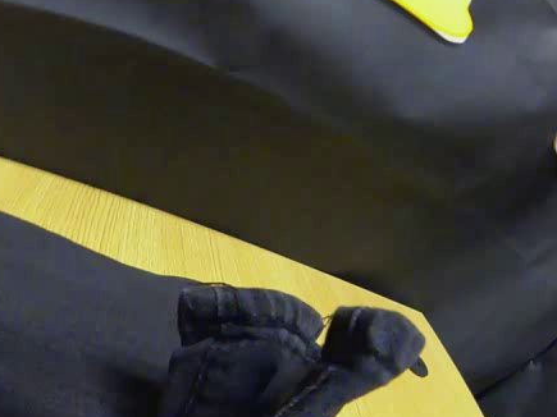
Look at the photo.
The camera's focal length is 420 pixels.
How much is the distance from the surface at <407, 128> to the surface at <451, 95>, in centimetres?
7 centimetres

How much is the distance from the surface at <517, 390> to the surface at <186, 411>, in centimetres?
84 centimetres

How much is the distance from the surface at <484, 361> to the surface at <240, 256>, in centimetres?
66 centimetres

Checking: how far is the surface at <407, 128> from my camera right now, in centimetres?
39 centimetres

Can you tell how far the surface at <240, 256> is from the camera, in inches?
15 inches

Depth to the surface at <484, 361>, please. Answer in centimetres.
73 centimetres

